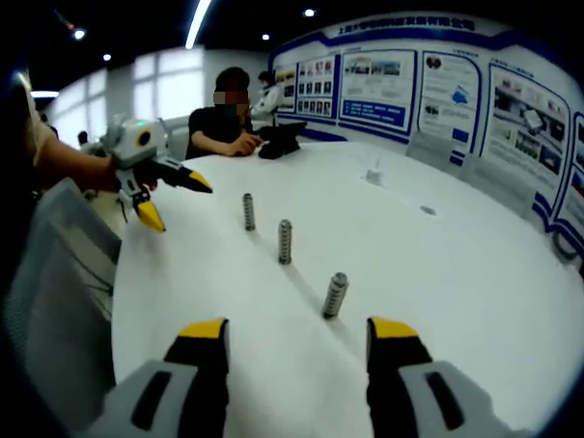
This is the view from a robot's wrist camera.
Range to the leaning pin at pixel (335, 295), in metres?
It's roughly 0.159 metres from the lens.

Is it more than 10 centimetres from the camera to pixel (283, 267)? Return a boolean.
true

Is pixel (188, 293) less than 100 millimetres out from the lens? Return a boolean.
false

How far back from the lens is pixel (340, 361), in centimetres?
The depth is 14.0 centimetres.

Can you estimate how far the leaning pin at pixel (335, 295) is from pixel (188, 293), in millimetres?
roughly 159 millimetres

